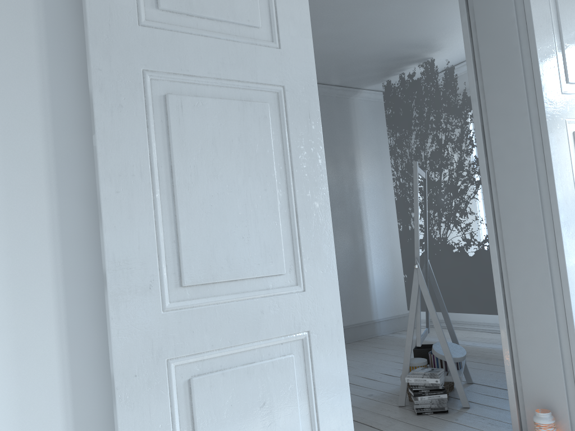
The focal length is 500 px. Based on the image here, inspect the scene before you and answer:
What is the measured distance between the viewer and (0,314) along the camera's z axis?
3.57ft

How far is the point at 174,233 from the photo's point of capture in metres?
1.25

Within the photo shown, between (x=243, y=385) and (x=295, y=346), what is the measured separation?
0.62 feet

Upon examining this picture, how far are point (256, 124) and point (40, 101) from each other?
0.55 metres

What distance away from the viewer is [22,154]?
1.14 meters

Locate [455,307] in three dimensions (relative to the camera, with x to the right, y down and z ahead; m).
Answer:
(1.65, 0.82, 4.89)

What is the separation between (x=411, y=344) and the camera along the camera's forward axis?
9.96ft

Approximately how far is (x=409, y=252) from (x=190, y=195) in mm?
4405

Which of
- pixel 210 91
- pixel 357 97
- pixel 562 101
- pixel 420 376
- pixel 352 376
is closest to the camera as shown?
pixel 210 91

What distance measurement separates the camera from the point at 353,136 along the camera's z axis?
5.72 m

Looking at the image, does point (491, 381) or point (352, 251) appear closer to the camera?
point (491, 381)

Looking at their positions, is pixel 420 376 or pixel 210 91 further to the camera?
pixel 420 376

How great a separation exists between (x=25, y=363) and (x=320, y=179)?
0.90 meters

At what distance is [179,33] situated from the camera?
4.29ft

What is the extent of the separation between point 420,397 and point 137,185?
2.30m

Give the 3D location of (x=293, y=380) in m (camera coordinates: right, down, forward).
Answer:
(0.02, 0.43, 1.38)

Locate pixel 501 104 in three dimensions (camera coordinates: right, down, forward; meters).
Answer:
(1.03, -0.58, 2.41)

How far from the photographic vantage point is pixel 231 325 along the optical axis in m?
1.30

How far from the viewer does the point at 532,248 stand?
2.32 meters

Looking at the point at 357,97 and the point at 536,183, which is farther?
the point at 357,97

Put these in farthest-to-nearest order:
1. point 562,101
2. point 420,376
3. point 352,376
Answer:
1. point 352,376
2. point 420,376
3. point 562,101

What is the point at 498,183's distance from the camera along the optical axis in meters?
2.45

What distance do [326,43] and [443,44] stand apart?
116 centimetres
